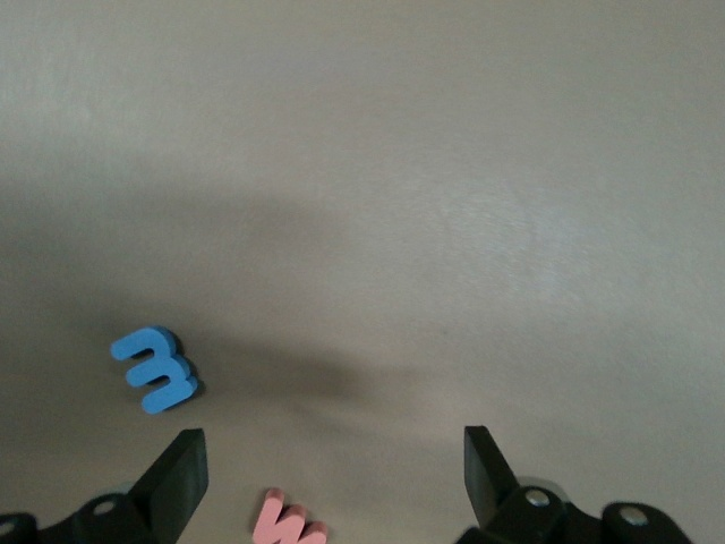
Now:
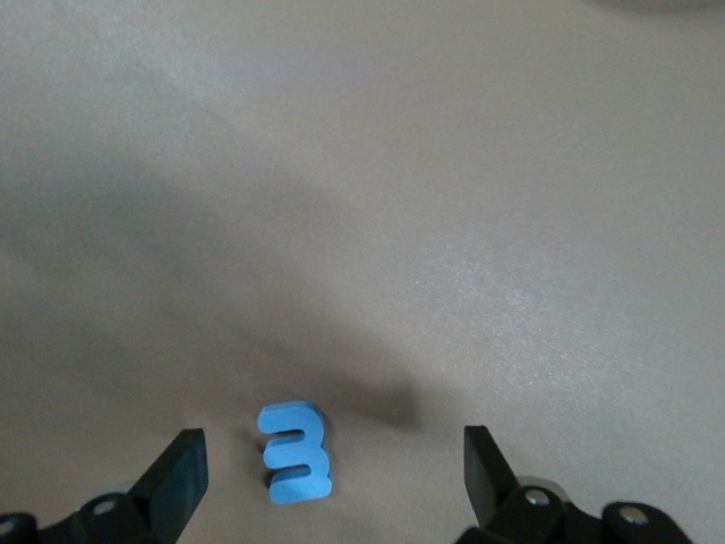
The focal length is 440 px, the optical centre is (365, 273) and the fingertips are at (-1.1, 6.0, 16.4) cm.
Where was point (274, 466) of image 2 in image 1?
[138, 384]
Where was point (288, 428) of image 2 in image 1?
[138, 350]
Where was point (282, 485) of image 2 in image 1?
[150, 397]
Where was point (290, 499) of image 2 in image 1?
[160, 406]
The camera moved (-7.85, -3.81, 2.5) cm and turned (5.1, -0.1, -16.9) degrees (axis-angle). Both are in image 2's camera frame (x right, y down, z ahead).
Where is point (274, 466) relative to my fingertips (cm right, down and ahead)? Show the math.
In image 1: (138, 384)
Lens distortion: small
Without the rotation = (138, 384) rotated by (-5.1, 0.1, 16.9) degrees = (106, 353)
Shift in x = 106 - 274 = -168 px
Pixels from centre = 106 - 365 = -259 px
Depth = (focal length × move right - pixels from centre × move ahead) / shift = (440 × (-7.85) - (-259) × 2.5) / (-168) = (-3454 - (-647.5)) / (-168) = -2806.5 / (-168) = 16.7 cm
Right of the camera = (x - centre x) × depth / focal length = (274 - 365) × 16.7 / 440 = -3.5 cm
Down from the camera = (y - centre y) × depth / focal length = (466 - 273) × 16.7 / 440 = 7.3 cm
Offset = (right, down, depth) - fingertips = (-3.5, 7.3, 16.7) - (-1.1, 6.0, 16.4) = (-2.4, 1.3, 0.3) cm
Would closing now pinch that exact spot? maybe
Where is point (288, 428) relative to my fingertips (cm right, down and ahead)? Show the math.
In image 1: (138, 350)
Lens distortion: small
Without the rotation = (138, 350) rotated by (-5.1, 0.1, 16.9) degrees = (118, 320)
Shift in x = 118 - 288 = -170 px
Pixels from centre = 118 - 365 = -247 px
Depth = (focal length × move right - pixels from centre × move ahead) / shift = (440 × (-7.85) - (-247) × 2.5) / (-170) = (-3454 - (-617.5)) / (-170) = -2836.5 / (-170) = 16.7 cm
Right of the camera = (x - centre x) × depth / focal length = (288 - 365) × 16.7 / 440 = -2.9 cm
Down from the camera = (y - centre y) × depth / focal length = (428 - 273) × 16.7 / 440 = 5.9 cm
Offset = (right, down, depth) - fingertips = (-2.9, 5.9, 16.7) - (-1.1, 6.0, 16.4) = (-1.8, -0.1, 0.3) cm
Would closing now pinch that exact spot? yes
